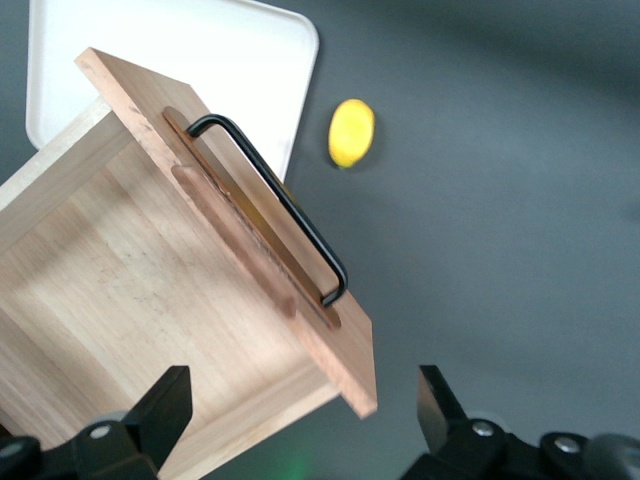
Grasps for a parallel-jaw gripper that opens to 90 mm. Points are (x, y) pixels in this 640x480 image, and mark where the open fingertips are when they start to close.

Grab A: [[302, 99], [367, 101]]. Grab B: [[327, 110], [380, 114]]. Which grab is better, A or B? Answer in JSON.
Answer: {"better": "B", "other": "slips"}

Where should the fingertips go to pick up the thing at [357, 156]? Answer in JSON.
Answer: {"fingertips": [[323, 134], [380, 135]]}

